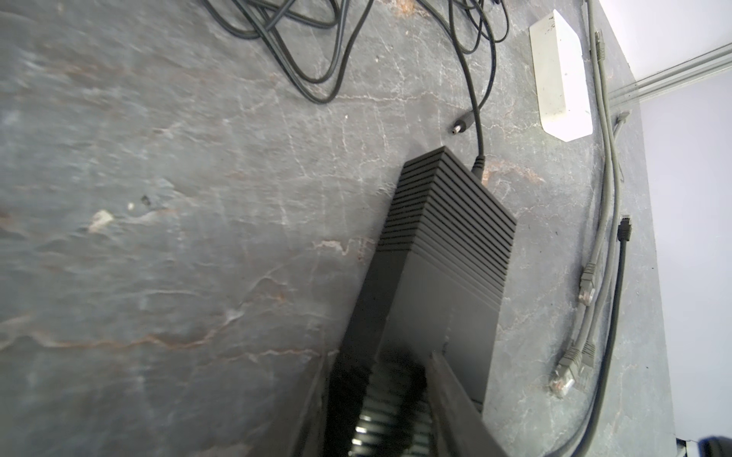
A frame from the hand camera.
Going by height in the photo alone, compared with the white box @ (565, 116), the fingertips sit lower.
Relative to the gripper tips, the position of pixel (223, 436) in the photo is lower.
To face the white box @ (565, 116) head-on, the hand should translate 18.1 cm right and 6.5 cm up.
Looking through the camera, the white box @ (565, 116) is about 23.5 cm away.
